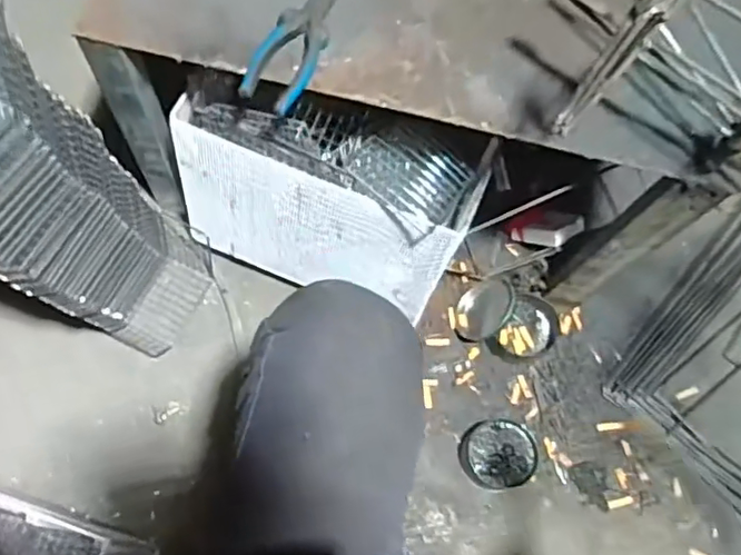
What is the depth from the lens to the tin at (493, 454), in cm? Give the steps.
Edge pixels: (458, 455), (539, 455)
Actual size parallel to the image plane ≈ 11.3 cm
Size in pixels = 539 - 458 = 81 px
Focal length ≈ 640 px
Depth = focal length · actual size / size in pixels = 640 · 11.3 / 81 = 89.3 cm
